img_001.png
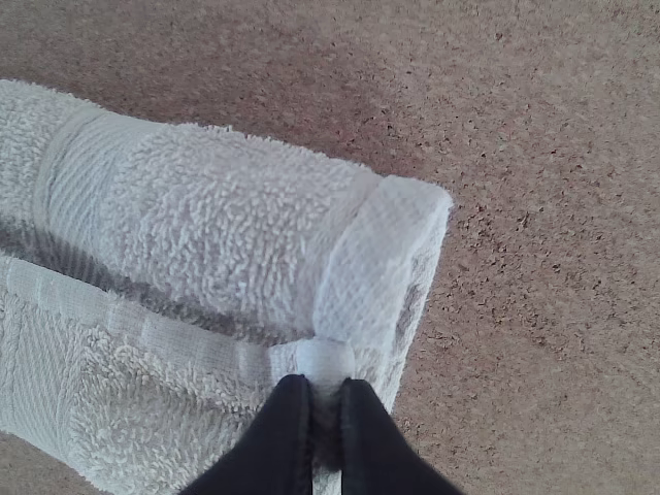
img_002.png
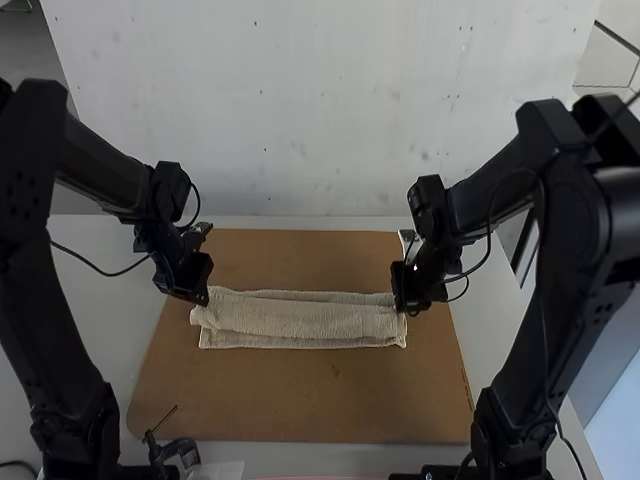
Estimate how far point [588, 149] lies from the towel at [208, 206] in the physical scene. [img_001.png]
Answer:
91 millimetres.
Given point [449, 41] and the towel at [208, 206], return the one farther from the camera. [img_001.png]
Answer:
Point [449, 41].
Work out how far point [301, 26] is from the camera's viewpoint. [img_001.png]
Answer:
134 millimetres.
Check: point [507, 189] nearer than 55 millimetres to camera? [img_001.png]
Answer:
No.
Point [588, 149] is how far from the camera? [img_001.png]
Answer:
126 millimetres.
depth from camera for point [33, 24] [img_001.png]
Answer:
145 millimetres.
